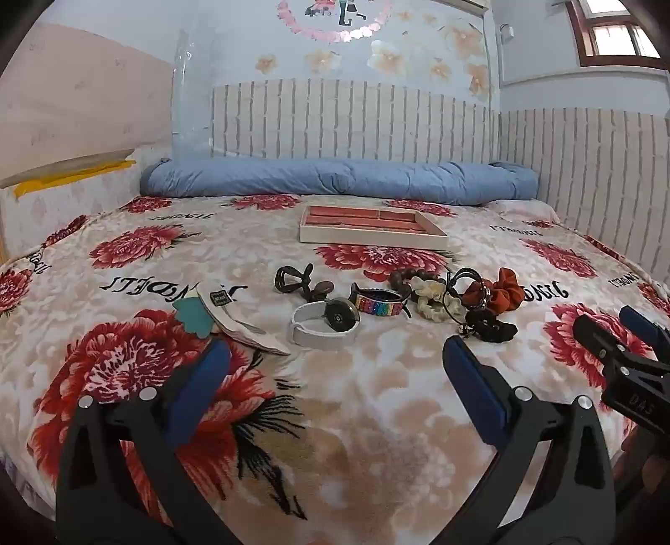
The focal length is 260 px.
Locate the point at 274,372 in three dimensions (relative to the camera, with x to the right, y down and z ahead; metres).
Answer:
(-0.055, 0.095, 0.217)

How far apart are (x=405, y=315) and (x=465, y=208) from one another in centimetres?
92.0

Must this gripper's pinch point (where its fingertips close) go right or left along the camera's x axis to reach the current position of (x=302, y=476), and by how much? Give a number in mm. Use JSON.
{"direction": "left", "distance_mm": 21}

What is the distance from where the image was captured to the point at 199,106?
1.167m

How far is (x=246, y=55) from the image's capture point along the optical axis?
107.1 cm

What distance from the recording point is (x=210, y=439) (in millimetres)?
137

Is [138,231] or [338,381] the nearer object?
[338,381]

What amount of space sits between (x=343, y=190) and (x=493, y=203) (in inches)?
27.81

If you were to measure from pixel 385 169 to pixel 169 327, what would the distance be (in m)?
1.054

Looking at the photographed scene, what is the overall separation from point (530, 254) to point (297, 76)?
141.4cm

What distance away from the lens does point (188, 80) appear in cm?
107.1

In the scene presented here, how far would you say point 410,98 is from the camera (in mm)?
1248

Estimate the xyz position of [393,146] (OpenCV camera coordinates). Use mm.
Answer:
(342, -703, 1376)

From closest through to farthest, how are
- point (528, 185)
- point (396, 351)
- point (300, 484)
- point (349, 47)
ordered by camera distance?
point (300, 484) < point (396, 351) < point (528, 185) < point (349, 47)

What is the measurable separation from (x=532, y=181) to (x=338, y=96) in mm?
1146

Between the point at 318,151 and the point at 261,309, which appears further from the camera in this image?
the point at 318,151

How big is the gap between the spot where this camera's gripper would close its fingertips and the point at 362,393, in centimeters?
9.9

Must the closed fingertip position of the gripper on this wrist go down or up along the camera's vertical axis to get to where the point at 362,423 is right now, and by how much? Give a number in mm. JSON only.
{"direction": "down", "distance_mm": 81}

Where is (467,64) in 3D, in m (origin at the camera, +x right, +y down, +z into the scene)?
(0.862, -1.312, 1.122)

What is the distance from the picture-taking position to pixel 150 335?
0.731 feet

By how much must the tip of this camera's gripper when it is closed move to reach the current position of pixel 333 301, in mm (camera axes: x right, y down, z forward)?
(-2, 4, 159)

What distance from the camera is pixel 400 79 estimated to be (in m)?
1.193

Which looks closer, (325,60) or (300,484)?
(300,484)

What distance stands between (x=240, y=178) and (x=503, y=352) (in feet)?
3.483

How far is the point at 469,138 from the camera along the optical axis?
1.353 m

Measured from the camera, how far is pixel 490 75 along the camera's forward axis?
1142 millimetres

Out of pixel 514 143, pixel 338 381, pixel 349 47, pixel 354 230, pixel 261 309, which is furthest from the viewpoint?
pixel 514 143
